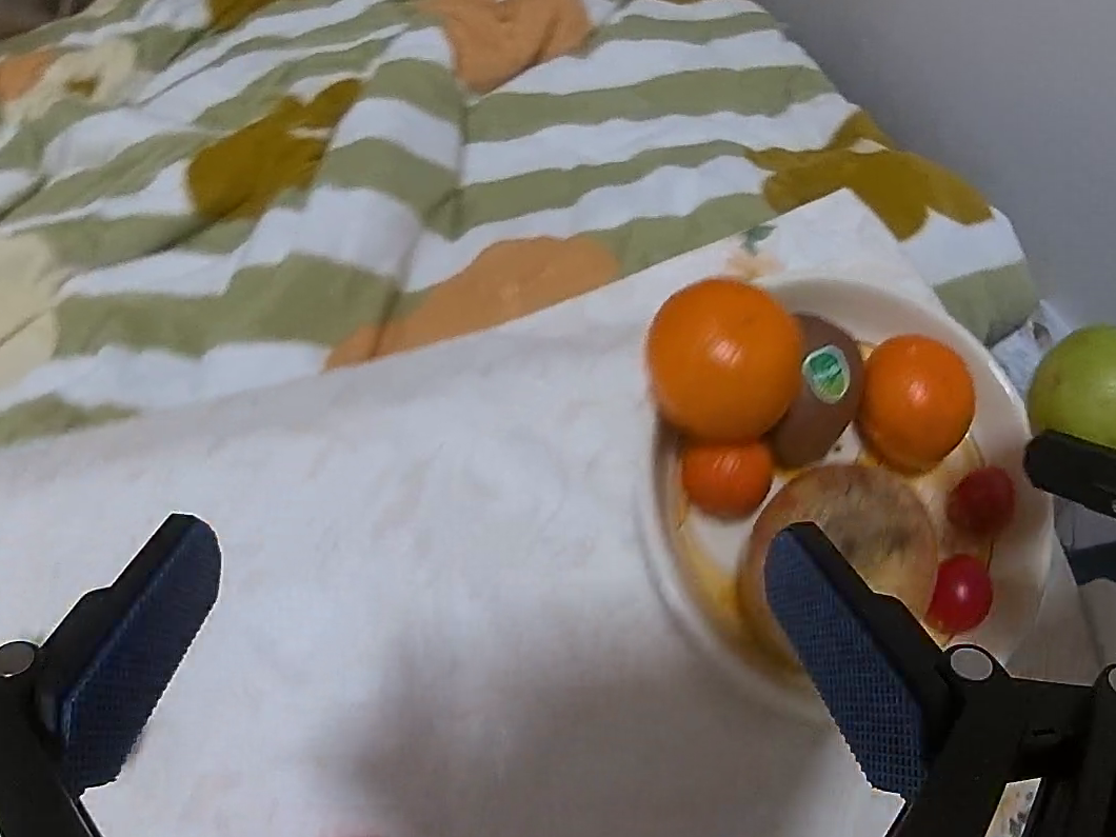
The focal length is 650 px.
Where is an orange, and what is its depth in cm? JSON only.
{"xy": [724, 351], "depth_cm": 20.6}
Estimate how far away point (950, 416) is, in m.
0.22
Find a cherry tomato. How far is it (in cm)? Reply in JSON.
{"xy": [982, 502], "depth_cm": 21.4}
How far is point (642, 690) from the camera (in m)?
0.21
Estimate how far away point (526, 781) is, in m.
0.19
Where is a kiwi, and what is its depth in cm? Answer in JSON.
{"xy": [830, 389], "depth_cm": 22.8}
